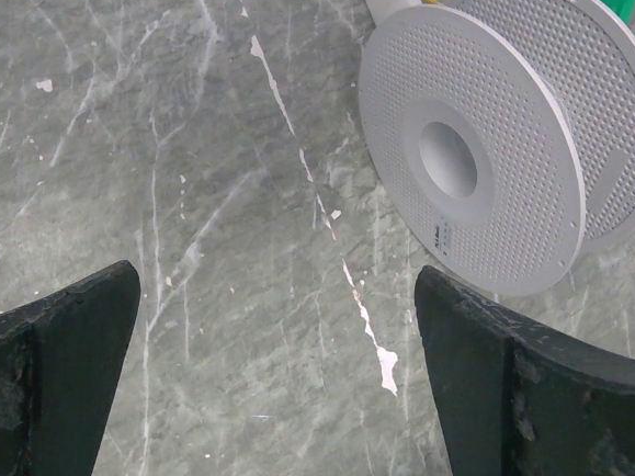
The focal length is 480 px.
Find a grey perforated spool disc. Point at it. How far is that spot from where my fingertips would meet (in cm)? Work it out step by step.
Where the fingertips would meet: at (275, 271), depth ≈ 14.9 cm
Grey perforated spool disc: at (482, 182), depth ≈ 28.7 cm
Ahead = object depth - fingertip depth = 28.7 - 14.9 = 13.8 cm
Right of the fingertips ≈ 12.0 cm
Down from the fingertips ≈ -3.8 cm
Distance = √(ahead² + right² + down²) = √(13.8² + 12.0² + (-3.8)²) = 18.7 cm
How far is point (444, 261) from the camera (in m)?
0.38
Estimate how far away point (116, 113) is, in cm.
38.7
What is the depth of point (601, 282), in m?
0.42
